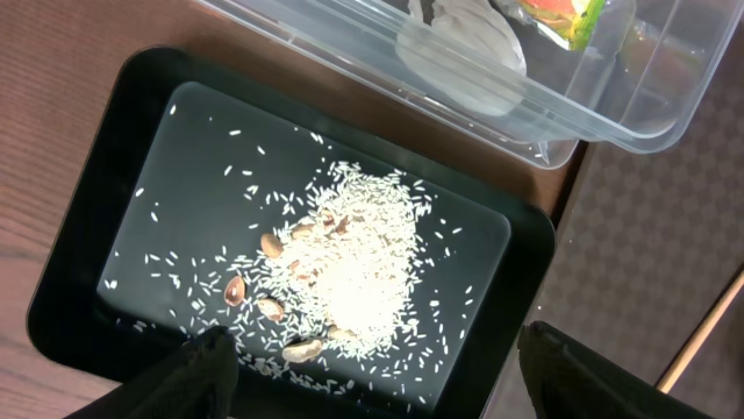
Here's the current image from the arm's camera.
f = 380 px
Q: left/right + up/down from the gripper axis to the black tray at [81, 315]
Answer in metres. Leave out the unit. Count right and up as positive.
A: -0.19, -0.09
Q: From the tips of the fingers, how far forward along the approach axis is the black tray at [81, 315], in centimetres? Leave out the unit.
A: 11
